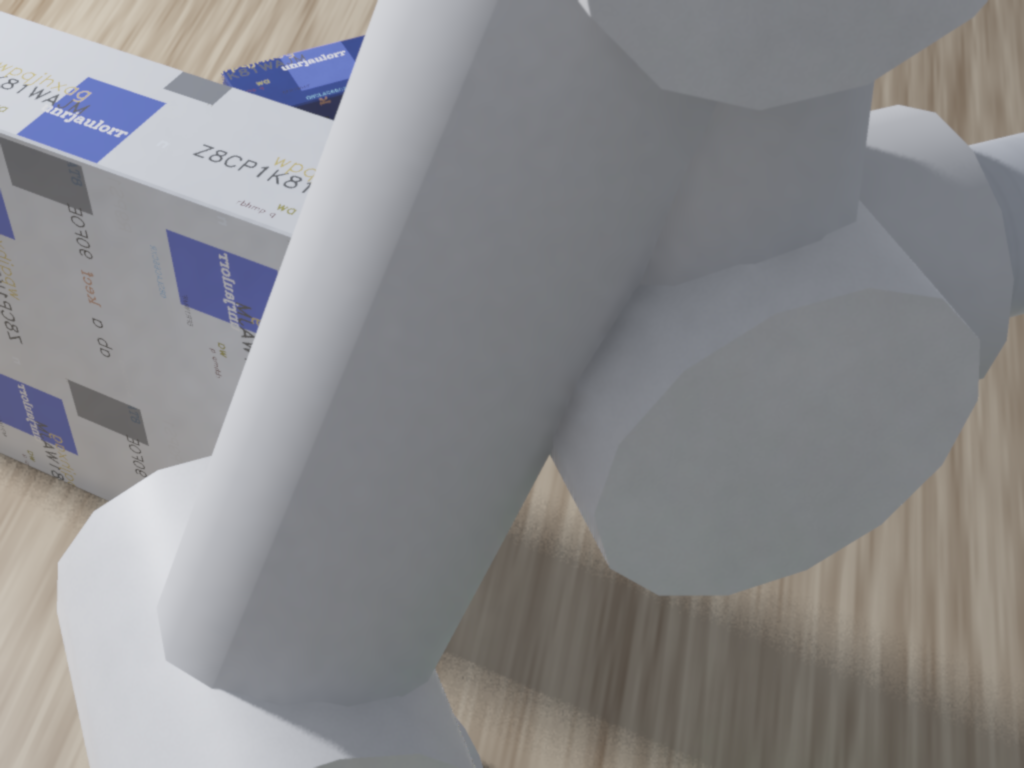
[request] Which is the more faraway one, point (400, 457) or point (73, 673)?
[reply] Point (73, 673).
[request] Which one's further back, point (479, 309) or point (418, 751)?
[reply] Point (418, 751).
[request] What is the direct line distance between point (73, 673) and point (479, 309)? A rough figure will do.
[reply] ~206 millimeters.
[request] Estimate the camera's range to point (726, 253). A rough figure will do.
[reply] ~335 millimeters.
[request] Find the distance between point (400, 457) and point (445, 517). A rough figure will do.
[reply] ~22 millimeters.
[request] What distance is point (445, 517) from the camera at? A rough figure will do.
[reply] ~358 millimeters.
[request] i need the depth for point (637, 201)
A rough figure will do.
[reply] ~312 millimeters.
